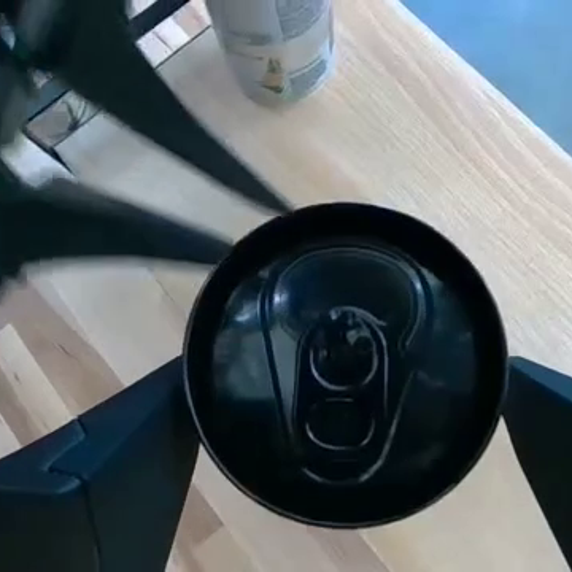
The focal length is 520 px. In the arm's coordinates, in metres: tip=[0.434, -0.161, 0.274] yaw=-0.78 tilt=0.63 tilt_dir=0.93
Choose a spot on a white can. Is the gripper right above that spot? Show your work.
White can: pixel (277, 38)
Going straight down, the gripper lands at: (366, 372)
Error right in the picture ≈ -0.036 m
Error up in the picture ≈ 0.154 m
Picture right, in the arm's axes = (cos(yaw), sin(yaw)) = (cos(-0.78), sin(-0.78)) = (0.711, -0.703)
Picture up, in the arm's axes = (-sin(yaw), cos(yaw)) = (0.703, 0.711)
Move = error right × picture right + error up × picture up = -0.036 × (0.711, -0.703) + 0.154 × (0.703, 0.711) = (0.083, 0.135) m
Target = tip + move = (0.434, -0.161) + (0.083, 0.135) = (0.517, -0.026) m
Distance to move = √(0.083² + 0.135²) = 0.158 m
Lined up (within 0.02 m)? 0.158 ≥ 0.02, so no
